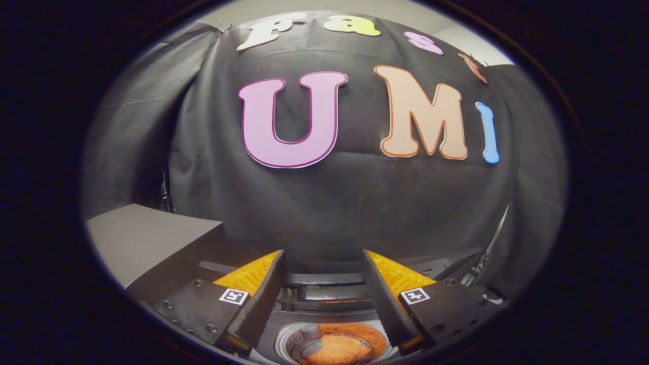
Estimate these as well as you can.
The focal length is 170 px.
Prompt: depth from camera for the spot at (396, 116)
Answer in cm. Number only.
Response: 33.7

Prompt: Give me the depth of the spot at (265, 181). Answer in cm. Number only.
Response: 42.8

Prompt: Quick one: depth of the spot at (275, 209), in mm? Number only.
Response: 445

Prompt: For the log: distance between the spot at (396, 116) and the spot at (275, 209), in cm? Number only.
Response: 42.2

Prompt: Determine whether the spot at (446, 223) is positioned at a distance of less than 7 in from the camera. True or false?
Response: False

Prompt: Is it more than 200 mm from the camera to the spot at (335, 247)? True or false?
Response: True

